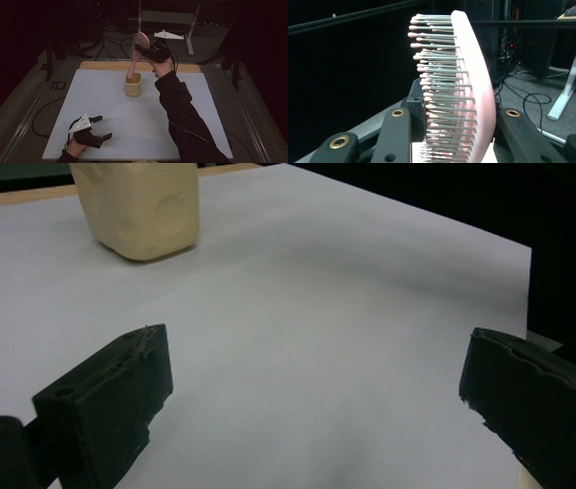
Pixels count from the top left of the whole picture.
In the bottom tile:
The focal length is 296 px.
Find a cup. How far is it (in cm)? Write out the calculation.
Location: (139, 206)
Opposite edges: (84, 212), (198, 212)
Span in pixels = 198 - 84 = 114 px
True span: about 9.7 cm
Distance from the camera = focal length * true span / span in pixels = 296 * 9.7 / 114 = 25.2 cm
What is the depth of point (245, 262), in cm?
29.8
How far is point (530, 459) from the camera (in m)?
0.07
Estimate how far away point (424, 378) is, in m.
0.21
